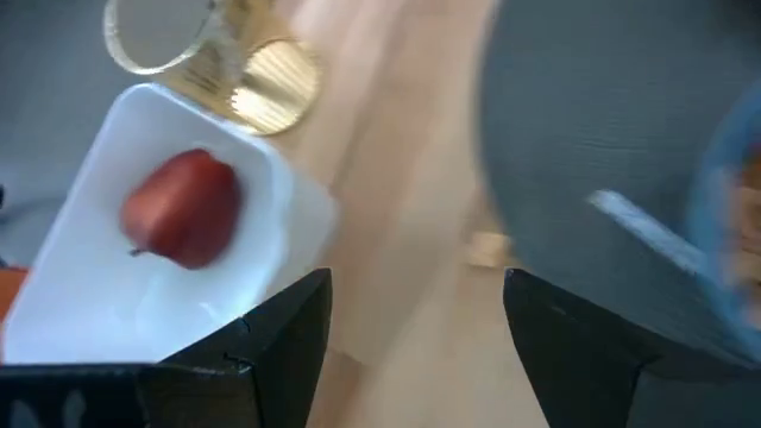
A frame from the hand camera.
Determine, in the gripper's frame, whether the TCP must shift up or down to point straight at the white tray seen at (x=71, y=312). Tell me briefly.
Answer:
Go down.
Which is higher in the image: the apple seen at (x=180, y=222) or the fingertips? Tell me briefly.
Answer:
The apple seen at (x=180, y=222) is higher in the image.
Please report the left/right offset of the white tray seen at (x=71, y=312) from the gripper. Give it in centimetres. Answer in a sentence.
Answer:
The horizontal offset in the image from the tool tip to the white tray seen at (x=71, y=312) is 22.6 centimetres to the left.
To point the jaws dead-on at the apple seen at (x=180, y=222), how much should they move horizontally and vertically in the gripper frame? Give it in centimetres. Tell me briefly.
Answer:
Shift 13.4 centimetres to the left and 2.7 centimetres down.
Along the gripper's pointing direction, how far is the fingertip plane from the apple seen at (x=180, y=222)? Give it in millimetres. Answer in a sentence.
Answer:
The approach depth from the fingertips to the apple seen at (x=180, y=222) is about 121 millimetres.
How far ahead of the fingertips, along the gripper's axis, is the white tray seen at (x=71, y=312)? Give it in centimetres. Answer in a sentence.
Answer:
The along-axis distance from the fingertips to the white tray seen at (x=71, y=312) works out to 12.8 centimetres.
